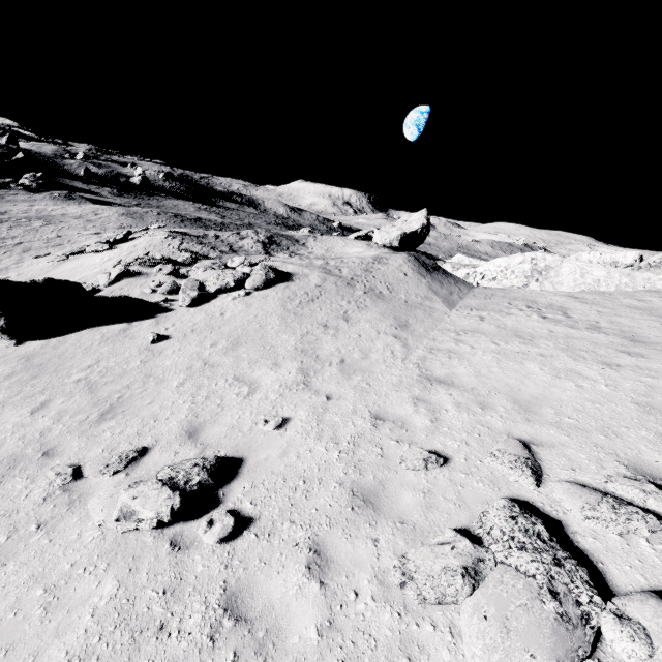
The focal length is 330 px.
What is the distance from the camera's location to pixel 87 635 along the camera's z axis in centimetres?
375

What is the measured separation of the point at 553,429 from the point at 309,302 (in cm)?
999

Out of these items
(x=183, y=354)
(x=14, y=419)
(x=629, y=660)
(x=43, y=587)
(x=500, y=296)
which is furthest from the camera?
(x=500, y=296)

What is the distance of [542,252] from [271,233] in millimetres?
21726

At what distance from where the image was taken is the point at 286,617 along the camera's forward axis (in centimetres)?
372

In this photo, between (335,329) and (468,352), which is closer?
(468,352)

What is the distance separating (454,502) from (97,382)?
32.1 feet

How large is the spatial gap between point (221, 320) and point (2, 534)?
28.6ft

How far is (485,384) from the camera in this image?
795 cm

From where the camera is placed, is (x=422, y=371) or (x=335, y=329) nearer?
(x=422, y=371)

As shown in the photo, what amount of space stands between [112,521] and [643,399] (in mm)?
9857

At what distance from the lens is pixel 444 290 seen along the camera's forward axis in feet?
54.4

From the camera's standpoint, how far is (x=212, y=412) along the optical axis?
788cm

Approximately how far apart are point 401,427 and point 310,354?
4275 mm

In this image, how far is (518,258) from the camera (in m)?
17.6

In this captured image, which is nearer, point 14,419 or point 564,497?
point 564,497

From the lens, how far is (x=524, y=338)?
10.5 m

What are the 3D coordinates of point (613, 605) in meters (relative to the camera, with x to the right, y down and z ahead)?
(2.81, 2.73, 3.29)

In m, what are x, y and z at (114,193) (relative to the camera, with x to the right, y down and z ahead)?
(-43.78, -27.69, 66.88)

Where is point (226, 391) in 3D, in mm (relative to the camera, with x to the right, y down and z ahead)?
(-2751, 1585, 8672)

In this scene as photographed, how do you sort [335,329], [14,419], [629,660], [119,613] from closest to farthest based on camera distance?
[629,660] → [119,613] → [14,419] → [335,329]

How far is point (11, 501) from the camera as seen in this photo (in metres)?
5.74

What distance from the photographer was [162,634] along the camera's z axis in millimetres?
3701
